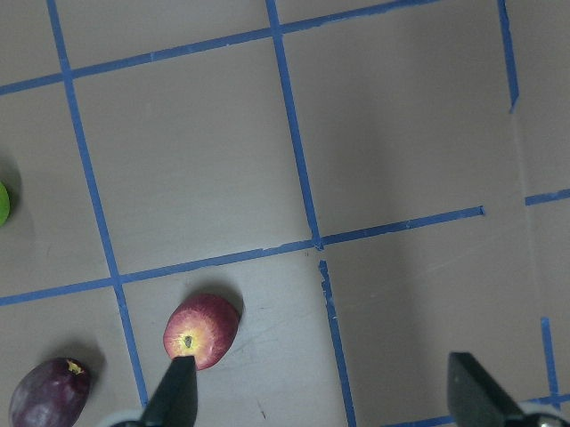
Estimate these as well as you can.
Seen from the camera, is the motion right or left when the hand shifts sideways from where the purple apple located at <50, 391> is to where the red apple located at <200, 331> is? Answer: right
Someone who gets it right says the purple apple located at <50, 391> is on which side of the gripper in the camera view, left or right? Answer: left
